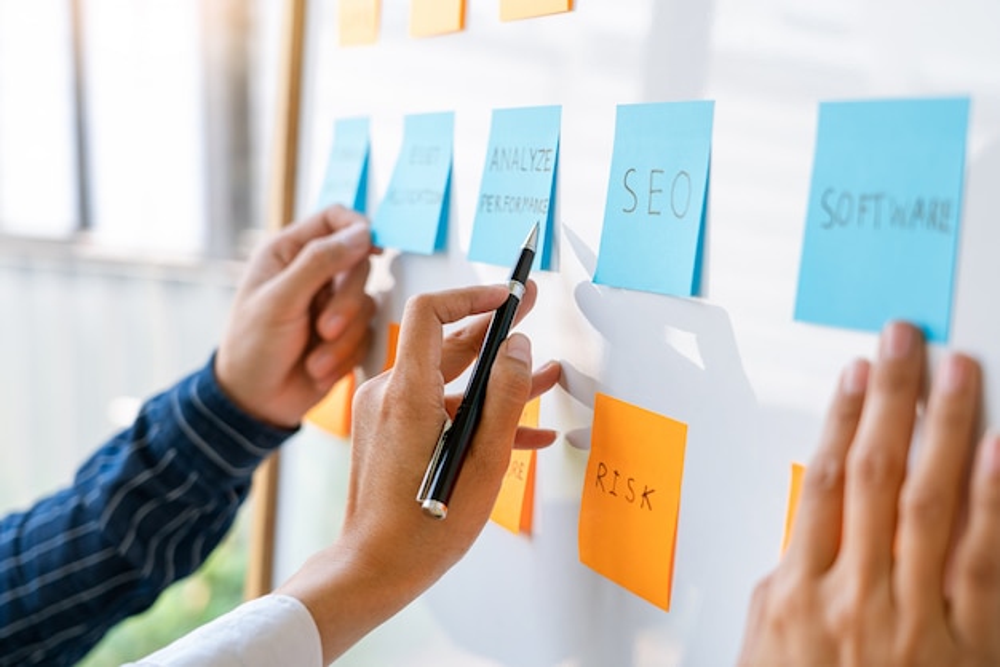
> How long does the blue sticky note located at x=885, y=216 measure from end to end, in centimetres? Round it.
Measured along its longest side, the blue sticky note located at x=885, y=216 is about 8 cm.
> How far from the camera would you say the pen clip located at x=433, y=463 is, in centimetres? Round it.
The pen clip located at x=433, y=463 has a depth from the camera of 62 cm.
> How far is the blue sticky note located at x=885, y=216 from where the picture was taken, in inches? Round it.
The estimated depth of the blue sticky note located at x=885, y=216 from the camera is 20 in.
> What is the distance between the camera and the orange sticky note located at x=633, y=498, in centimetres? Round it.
The camera sees the orange sticky note located at x=633, y=498 at a depth of 62 cm.
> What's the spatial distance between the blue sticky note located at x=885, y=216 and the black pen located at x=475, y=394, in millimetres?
Between the blue sticky note located at x=885, y=216 and the black pen located at x=475, y=394, the distance is 189 mm.
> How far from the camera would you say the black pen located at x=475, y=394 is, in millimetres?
The range from the camera to the black pen located at x=475, y=394 is 625 mm.
